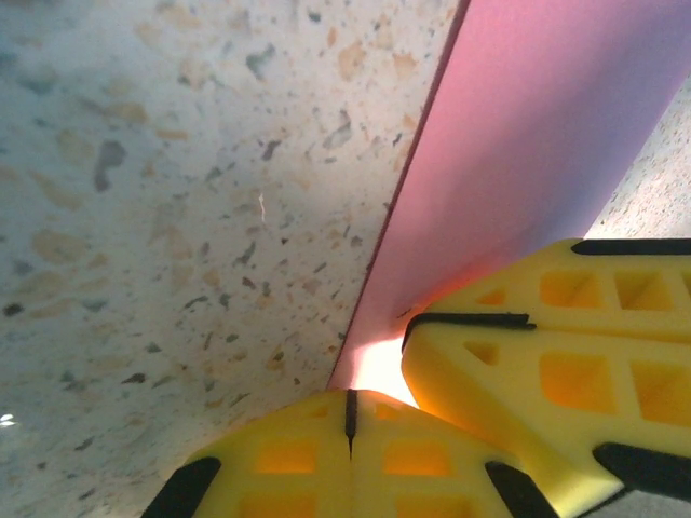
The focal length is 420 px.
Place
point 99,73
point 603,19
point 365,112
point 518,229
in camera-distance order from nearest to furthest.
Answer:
point 99,73 → point 365,112 → point 603,19 → point 518,229

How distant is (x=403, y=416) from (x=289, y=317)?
0.029m

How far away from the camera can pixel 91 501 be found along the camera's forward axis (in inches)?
2.41

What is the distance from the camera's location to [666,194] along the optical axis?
193 millimetres

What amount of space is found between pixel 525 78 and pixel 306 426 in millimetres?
73

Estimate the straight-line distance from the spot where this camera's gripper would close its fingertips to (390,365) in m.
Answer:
0.015

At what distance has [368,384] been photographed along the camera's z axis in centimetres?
9.9

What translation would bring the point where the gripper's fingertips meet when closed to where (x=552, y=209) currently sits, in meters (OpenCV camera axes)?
(0.055, -0.047, 0.020)

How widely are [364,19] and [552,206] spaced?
0.085 meters

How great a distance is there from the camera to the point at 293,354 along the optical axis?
7.4 centimetres

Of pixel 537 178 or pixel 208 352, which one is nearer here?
pixel 208 352

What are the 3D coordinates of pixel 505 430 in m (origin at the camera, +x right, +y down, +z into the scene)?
(0.025, 0.026, 0.064)

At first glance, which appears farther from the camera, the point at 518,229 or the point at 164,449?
the point at 518,229

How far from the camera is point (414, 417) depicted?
77 millimetres

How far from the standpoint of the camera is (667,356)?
64mm

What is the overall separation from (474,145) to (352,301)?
0.035m

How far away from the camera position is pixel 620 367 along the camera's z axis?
0.064 meters

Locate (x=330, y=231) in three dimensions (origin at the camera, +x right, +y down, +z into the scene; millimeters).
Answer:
(-2, -4, 63)

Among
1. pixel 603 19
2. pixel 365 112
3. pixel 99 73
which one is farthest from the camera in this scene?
pixel 603 19

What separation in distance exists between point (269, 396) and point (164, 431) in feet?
0.061

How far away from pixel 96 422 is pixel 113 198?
0.032 meters

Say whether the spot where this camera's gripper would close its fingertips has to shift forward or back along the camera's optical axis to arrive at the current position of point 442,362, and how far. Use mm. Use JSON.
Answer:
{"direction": "back", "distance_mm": 19}

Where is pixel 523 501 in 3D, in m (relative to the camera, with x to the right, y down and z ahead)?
(0.023, 0.032, 0.055)

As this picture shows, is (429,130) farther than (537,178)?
No

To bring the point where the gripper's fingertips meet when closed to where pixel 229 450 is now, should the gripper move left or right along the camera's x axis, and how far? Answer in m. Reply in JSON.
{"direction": "left", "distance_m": 0.020}

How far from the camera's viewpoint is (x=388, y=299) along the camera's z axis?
84 millimetres

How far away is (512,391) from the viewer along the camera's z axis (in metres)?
0.065
